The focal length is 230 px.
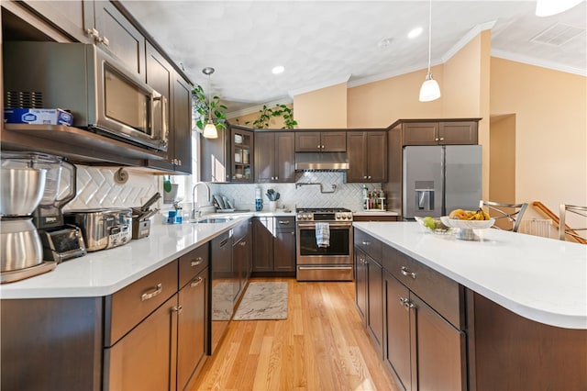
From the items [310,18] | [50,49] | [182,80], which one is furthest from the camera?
[310,18]

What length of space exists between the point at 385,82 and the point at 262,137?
8.05 feet

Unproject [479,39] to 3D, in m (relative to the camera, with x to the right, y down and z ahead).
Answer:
(2.64, -2.21, 3.23)

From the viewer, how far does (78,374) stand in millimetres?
701

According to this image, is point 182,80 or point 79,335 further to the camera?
point 182,80

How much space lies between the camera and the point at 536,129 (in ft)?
13.4

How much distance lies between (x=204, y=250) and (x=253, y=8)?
2248 millimetres

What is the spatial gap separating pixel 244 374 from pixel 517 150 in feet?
18.0

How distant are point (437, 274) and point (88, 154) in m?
1.72

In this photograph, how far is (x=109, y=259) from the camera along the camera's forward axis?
1016 millimetres

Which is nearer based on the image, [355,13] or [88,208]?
[88,208]

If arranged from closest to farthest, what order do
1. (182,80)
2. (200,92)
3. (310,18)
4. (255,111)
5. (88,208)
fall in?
(88,208) < (182,80) < (310,18) < (200,92) < (255,111)

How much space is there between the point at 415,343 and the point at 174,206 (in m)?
2.28

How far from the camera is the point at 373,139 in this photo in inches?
146

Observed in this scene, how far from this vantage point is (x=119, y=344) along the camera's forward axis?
2.52 feet

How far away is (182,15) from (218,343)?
290cm

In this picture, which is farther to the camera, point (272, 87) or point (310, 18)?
point (272, 87)

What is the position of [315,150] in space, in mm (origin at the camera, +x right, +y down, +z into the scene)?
(351, -739, 3703)

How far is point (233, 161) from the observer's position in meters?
3.59

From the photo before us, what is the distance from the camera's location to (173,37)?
2336 mm

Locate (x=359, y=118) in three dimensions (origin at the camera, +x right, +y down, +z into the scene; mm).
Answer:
(1212, -1396, 4148)

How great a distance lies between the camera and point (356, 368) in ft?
5.28

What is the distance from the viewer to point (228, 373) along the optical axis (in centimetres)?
157
